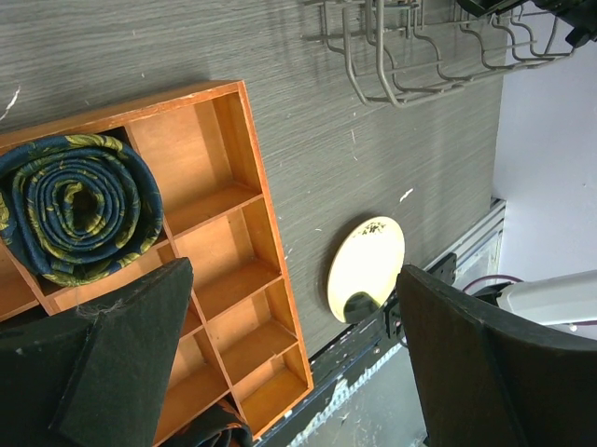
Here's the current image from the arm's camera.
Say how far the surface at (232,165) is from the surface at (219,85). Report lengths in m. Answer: They're about 0.078 m apart.
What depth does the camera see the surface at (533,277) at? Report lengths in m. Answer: Somewhere near 0.806 m.
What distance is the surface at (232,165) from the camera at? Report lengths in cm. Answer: 31.8 cm from the camera.
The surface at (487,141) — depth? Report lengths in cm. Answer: It's roughly 64.4 cm from the lens.
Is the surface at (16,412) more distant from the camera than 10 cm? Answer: no
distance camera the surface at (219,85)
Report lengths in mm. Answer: Roughly 256 mm.
